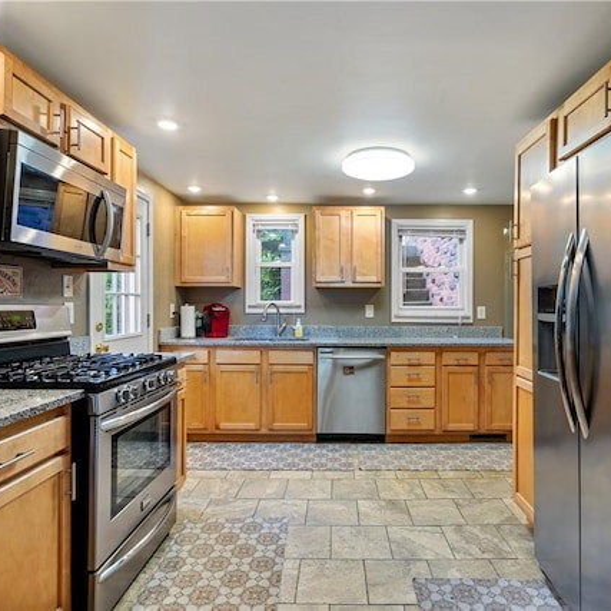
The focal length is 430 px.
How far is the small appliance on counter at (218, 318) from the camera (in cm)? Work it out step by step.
Edges: (216, 302), (216, 338)
Real span ≈ 35.6 cm
Apparent span = 338 − 302 = 36 px
Distance = focal length × real span ÷ apparent span = 430 × 35.6 ÷ 36 = 425.2 cm
